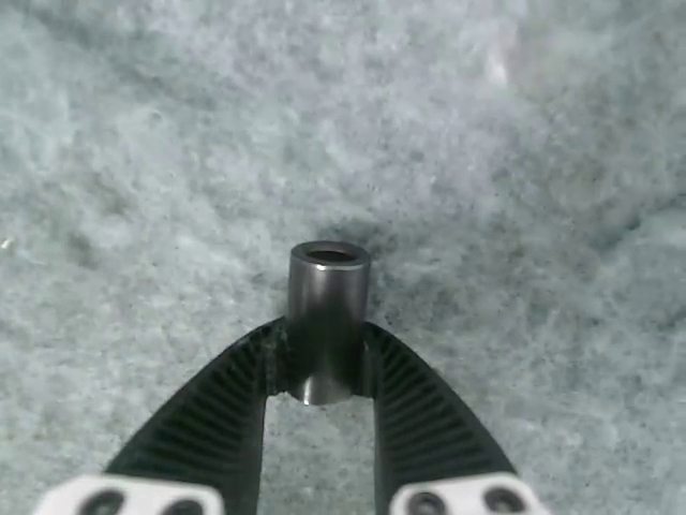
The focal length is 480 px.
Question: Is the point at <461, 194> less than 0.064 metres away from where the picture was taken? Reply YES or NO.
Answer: NO.

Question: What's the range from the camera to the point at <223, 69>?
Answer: 0.110 metres.

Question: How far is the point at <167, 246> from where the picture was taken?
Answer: 0.119 metres.

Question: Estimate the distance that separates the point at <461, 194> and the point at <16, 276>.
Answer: 0.112 metres.

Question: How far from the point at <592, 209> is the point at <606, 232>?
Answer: 0.007 metres.

